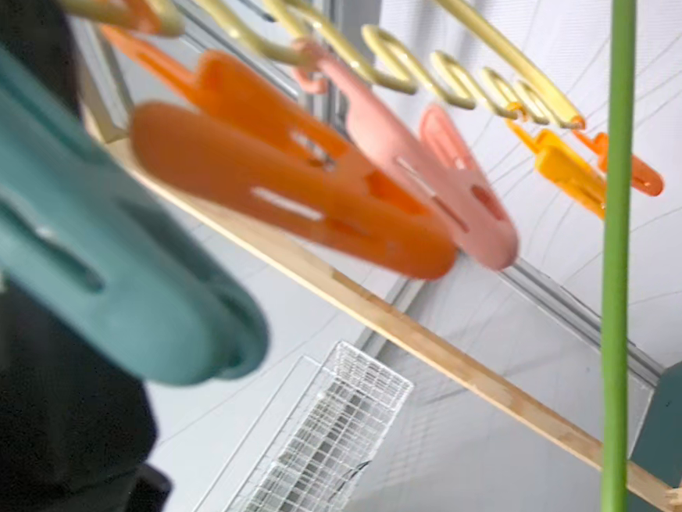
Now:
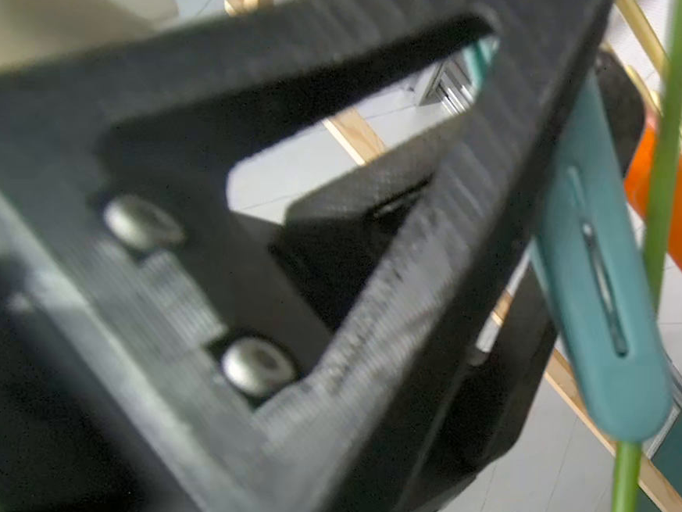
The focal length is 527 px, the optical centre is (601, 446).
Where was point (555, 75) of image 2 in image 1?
moved
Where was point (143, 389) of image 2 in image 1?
out of view
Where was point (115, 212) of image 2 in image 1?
out of view
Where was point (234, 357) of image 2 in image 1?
out of view
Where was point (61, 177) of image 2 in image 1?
out of view
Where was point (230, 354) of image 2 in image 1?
out of view
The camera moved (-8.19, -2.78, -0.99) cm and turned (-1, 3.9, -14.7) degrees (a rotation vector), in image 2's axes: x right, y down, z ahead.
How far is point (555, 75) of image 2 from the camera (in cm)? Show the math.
In image 1: it moved, so can't triangulate
Estimated depth ≈ 7.0 cm
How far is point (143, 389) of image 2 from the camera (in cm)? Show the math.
In image 1: out of view, so can't triangulate
Estimated depth ≈ 6.2 cm
